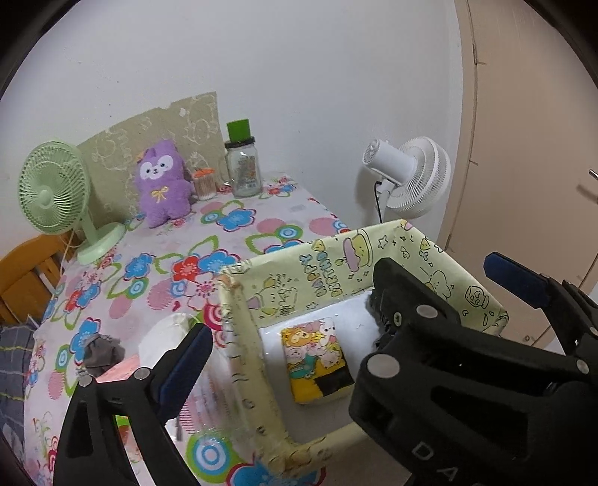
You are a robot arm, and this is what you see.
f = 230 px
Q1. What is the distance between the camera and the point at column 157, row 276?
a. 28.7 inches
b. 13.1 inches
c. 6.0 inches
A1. b.

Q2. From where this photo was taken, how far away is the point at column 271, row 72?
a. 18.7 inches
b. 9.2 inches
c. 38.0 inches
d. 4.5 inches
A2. a.

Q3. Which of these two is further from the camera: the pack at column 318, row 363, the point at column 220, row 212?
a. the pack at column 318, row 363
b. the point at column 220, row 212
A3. b.

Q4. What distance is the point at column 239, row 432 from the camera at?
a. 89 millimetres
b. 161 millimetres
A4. b.

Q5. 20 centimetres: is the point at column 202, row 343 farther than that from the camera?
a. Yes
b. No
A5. b.

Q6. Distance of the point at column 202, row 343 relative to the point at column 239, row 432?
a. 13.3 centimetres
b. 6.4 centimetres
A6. a.

